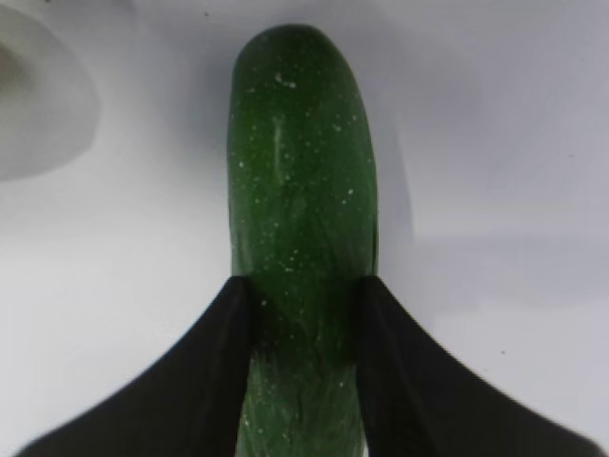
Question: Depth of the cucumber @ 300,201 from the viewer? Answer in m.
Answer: 0.110 metres.

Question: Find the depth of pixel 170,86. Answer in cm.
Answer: Somewhere near 14.1 centimetres.

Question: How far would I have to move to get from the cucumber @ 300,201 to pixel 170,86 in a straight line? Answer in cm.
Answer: Roughly 6.1 centimetres in a straight line.

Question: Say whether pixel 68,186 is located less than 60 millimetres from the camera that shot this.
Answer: No

